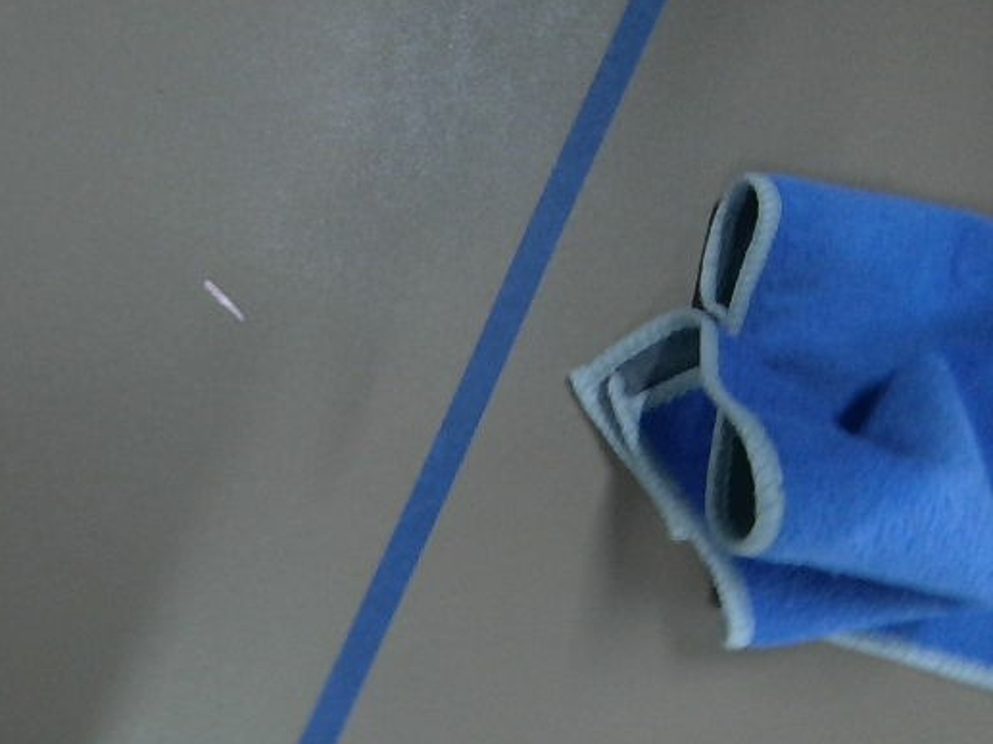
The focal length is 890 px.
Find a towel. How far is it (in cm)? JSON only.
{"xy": [863, 291], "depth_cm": 26.3}
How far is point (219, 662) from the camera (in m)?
0.25
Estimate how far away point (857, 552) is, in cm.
20.4
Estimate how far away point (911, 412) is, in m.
0.23
